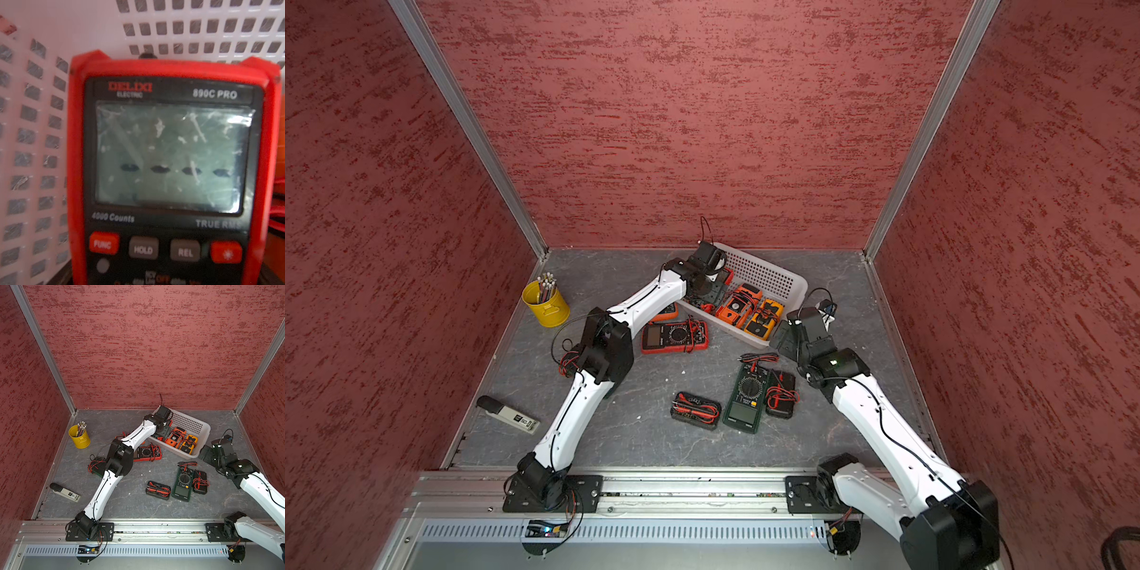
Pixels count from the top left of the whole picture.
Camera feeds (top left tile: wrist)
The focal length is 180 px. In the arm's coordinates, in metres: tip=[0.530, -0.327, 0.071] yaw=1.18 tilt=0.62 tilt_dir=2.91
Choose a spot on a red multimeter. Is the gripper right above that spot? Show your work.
Red multimeter: pixel (166, 231)
Where the gripper would land: (162, 256)
Gap right in the picture: about 0.005 m
Gap up in the picture: about 0.020 m
Picture right, in the arm's axes = (cos(yaw), sin(yaw)) = (cos(1.18), sin(1.18)) = (0.381, 0.925)
Picture up, in the arm's axes = (-sin(yaw), cos(yaw)) = (-0.925, 0.381)
Move = gap right * picture right + gap up * picture up = 0.005 * (0.381, 0.925) + 0.020 * (-0.925, 0.381) = (-0.017, 0.012) m
Goal = tip + move = (0.530, -0.327) + (-0.017, 0.012) = (0.513, -0.315) m
Length of the move = sqrt((-0.017)^2 + 0.012^2) = 0.021 m
Lined up (within 0.02 m)? 0.021 >= 0.02, so no
